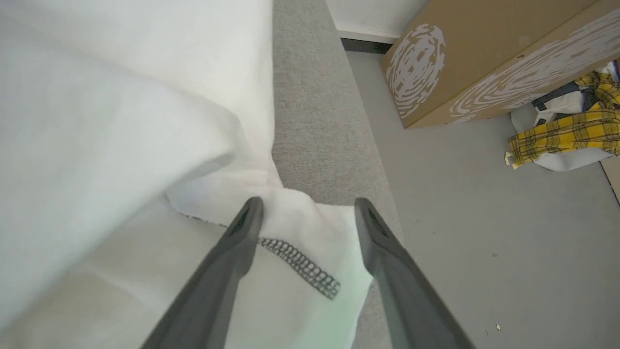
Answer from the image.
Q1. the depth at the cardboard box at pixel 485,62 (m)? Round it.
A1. 0.47 m

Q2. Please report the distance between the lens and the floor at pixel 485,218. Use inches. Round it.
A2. 26 in

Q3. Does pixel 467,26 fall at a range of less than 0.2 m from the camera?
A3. No

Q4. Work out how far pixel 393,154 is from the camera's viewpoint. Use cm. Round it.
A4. 65 cm

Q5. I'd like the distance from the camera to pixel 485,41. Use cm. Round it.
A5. 46 cm

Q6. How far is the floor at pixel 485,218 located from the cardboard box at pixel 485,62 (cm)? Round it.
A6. 43 cm

